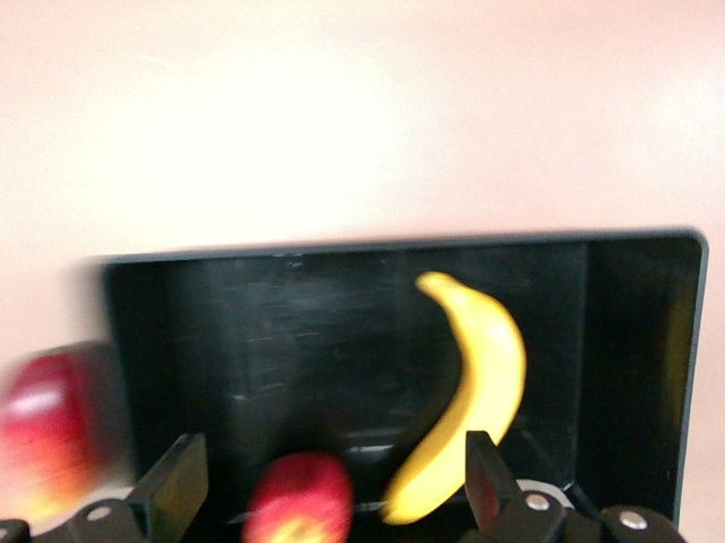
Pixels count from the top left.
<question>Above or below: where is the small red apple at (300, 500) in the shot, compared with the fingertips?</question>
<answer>below</answer>
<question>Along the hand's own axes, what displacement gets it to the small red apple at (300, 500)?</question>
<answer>left 34mm, down 99mm, forward 120mm</answer>
